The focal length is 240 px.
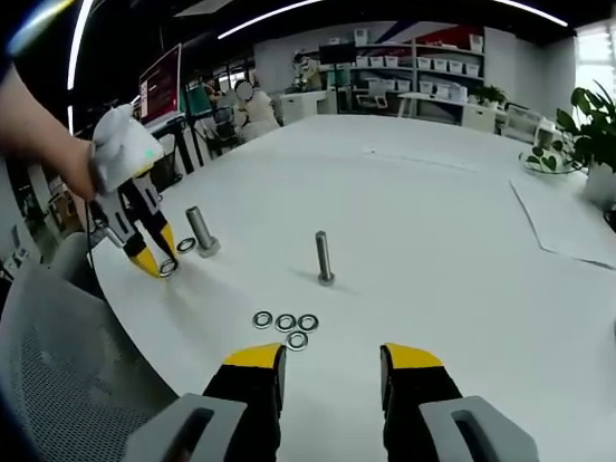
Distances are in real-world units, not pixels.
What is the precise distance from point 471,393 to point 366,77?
5.59m

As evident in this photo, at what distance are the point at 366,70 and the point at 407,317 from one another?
5549 millimetres

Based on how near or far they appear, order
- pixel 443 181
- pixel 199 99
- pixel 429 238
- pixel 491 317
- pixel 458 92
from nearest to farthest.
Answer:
pixel 491 317
pixel 429 238
pixel 443 181
pixel 199 99
pixel 458 92

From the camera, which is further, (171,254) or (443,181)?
(443,181)

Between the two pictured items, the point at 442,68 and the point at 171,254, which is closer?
the point at 171,254

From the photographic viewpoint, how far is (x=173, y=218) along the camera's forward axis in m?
0.42

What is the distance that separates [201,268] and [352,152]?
0.44 m

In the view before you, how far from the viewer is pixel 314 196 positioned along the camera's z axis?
1.284 feet

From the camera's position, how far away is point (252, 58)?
4.71 meters

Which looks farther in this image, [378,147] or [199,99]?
[199,99]

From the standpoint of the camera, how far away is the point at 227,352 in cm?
18.5

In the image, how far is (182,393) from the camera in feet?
0.49

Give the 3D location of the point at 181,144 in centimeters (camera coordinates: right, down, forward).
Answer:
(-51.2, -35.1, 80.6)

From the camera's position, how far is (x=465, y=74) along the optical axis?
3134 millimetres

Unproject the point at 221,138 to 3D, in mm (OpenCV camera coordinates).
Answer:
(-1128, -1195, 2750)

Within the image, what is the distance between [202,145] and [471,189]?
2.77 meters

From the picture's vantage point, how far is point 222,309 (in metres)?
0.23

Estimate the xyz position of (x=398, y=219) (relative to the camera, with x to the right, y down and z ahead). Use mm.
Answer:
(125, -17, 309)

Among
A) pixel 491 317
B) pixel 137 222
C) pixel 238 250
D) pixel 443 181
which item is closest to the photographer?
pixel 491 317

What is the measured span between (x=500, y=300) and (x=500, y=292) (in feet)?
0.04

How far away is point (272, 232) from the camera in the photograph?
12.78 inches

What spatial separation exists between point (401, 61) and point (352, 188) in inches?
204.21

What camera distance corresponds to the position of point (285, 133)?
0.84 meters
